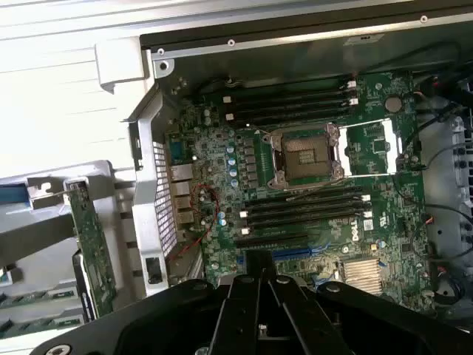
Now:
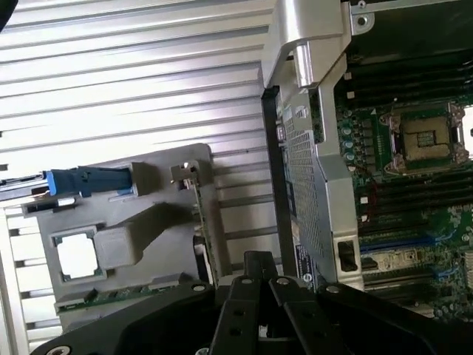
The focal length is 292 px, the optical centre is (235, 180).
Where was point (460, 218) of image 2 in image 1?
[341, 230]
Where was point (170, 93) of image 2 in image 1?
[74, 113]
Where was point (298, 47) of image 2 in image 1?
[114, 87]
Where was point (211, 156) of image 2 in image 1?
[112, 171]
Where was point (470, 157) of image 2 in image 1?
[346, 175]
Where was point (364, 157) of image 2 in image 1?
[247, 173]
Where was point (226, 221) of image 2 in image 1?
[127, 231]
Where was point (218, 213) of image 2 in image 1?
[118, 224]
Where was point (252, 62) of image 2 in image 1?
hidden
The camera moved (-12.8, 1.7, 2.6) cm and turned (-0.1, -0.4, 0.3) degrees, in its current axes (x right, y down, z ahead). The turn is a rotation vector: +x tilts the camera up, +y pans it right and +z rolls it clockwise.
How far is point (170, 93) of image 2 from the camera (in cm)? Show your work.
In image 1: (74, 113)
Lens distortion: small
With the camera's turn undone = (74, 113) rotated by (0.1, 0.4, -0.3) degrees = (76, 114)
Parallax in x = 76 - 170 = -94 px
Pixels from centre = 76 - 235 = -159 px
Depth = (focal length · move right - pixels from centre · move ahead) / parallax = (292 · (-12.8) - (-159) · 2.6) / (-94) = (-3737.6 - (-413.4)) / (-94) = -3324.2 / (-94) = 35.4 cm
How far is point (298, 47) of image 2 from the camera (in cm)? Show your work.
In image 1: (114, 87)
Lens distortion: small
With the camera's turn undone = (114, 87) rotated by (0.1, 0.4, -0.3) degrees = (116, 87)
Parallax in x = 116 - 298 = -182 px
Pixels from centre = 116 - 235 = -119 px
Depth = (focal length · move right - pixels from centre · move ahead) / parallax = (292 · (-12.8) - (-119) · 2.6) / (-182) = (-3737.6 - (-309.4)) / (-182) = -3428.2 / (-182) = 18.8 cm
